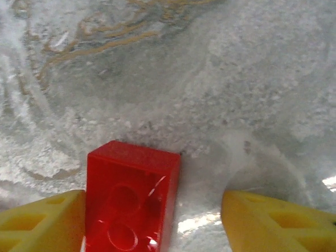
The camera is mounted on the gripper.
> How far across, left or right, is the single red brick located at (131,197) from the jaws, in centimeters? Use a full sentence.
The lateral shift required before the jaws line up with the single red brick located at (131,197) is 0.9 centimeters left.
